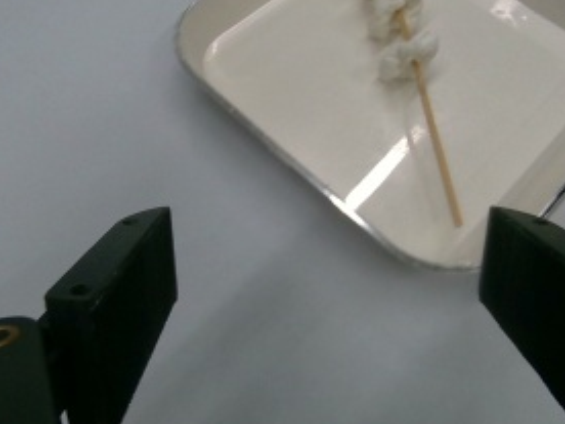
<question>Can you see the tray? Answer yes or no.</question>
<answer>Yes</answer>
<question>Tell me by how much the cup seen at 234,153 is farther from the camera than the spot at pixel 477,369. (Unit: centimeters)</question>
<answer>This photo doesn't show any cup.</answer>
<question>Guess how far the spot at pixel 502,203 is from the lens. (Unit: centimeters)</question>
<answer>16.1 cm</answer>
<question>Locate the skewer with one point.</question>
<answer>418,87</answer>
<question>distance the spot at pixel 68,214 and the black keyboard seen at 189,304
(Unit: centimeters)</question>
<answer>I don't see a black keyboard.</answer>
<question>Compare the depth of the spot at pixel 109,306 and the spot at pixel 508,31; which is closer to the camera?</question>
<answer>The spot at pixel 109,306</answer>
